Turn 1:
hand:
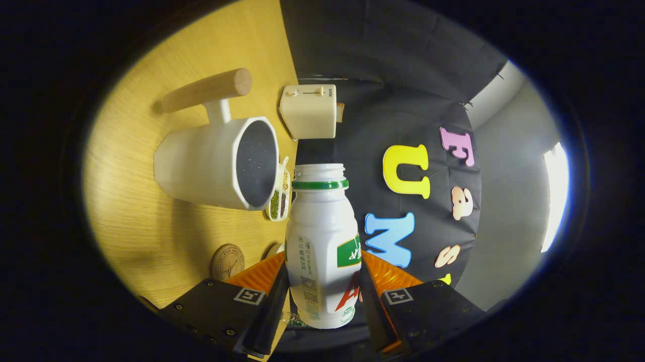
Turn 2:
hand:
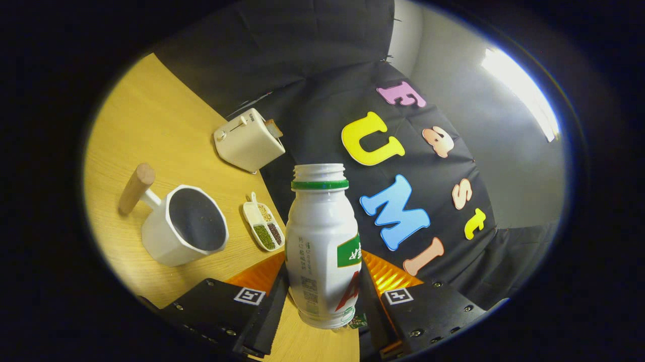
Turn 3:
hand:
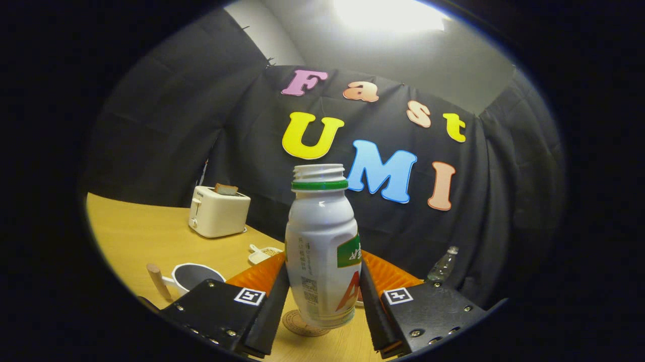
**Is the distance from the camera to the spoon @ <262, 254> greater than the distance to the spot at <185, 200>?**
no

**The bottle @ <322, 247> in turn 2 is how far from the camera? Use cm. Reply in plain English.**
The range from the camera to the bottle @ <322, 247> in turn 2 is 8.5 cm.

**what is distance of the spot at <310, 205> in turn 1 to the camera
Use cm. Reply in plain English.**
Measured from the camera, the spot at <310, 205> in turn 1 is 9.3 cm away.

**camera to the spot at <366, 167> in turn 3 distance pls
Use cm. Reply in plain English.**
The spot at <366, 167> in turn 3 is at a depth of 66.6 cm.

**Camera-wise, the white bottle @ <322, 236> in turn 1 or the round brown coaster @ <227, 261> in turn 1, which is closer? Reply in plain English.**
In the comparison between the white bottle @ <322, 236> in turn 1 and the round brown coaster @ <227, 261> in turn 1, the closer to the camera is the white bottle.

